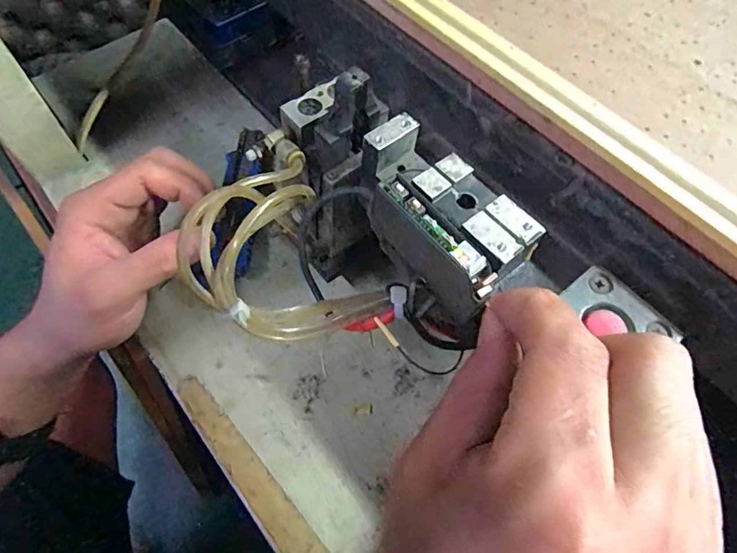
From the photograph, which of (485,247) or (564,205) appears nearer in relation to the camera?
(485,247)

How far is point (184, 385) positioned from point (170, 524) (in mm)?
698

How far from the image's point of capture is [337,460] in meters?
0.28

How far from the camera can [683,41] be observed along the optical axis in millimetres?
214

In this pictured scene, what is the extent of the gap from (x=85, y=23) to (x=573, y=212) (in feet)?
1.91

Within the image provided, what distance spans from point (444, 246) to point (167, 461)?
0.94 metres

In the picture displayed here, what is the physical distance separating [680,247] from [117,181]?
268mm

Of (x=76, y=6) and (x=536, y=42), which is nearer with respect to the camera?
(x=536, y=42)

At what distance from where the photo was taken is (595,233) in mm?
193

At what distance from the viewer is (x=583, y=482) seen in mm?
114

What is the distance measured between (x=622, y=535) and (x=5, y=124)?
423mm

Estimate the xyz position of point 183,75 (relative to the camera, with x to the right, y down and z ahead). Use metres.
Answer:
(-0.183, -0.198, 0.446)

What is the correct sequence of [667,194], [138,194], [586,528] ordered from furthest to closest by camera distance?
[138,194] > [667,194] > [586,528]

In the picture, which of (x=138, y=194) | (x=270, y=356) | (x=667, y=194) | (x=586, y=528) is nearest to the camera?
(x=586, y=528)

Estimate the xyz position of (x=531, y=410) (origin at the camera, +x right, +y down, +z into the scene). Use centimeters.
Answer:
(4.3, 3.6, 12.5)

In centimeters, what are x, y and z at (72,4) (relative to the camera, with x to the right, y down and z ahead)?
(-32.8, -30.0, 49.3)

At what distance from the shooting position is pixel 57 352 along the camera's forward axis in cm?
26.1

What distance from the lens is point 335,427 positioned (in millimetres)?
294

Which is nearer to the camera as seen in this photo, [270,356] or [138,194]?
[138,194]

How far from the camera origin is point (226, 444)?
286mm

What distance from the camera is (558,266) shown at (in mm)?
206

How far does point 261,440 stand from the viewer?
0.950 ft
